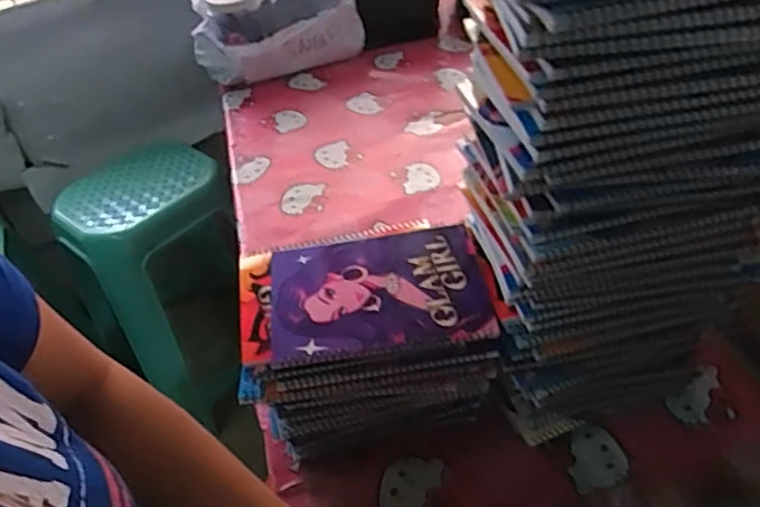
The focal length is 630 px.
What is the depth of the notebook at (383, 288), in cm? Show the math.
Endpoints: (268, 314), (487, 282)
Physical span ≈ 21.0 cm
Apparent span = √((487 - 268)² + (314 - 282)²) = 221 px
Depth = focal length × physical span / apparent span = 630 × 21.0 / 221 = 59.9 cm
